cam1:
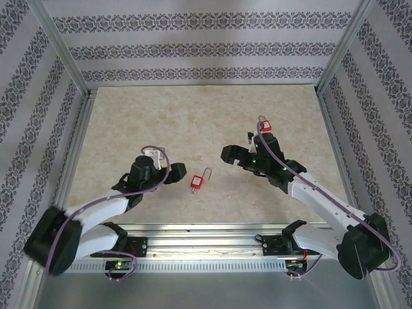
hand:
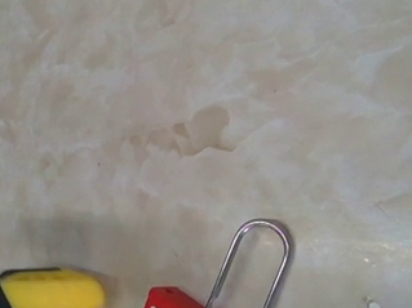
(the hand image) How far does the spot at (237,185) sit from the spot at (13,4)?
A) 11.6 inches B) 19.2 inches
A)
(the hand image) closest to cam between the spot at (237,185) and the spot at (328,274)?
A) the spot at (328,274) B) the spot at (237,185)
A)
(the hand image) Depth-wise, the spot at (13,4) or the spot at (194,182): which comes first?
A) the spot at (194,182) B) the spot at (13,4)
A)
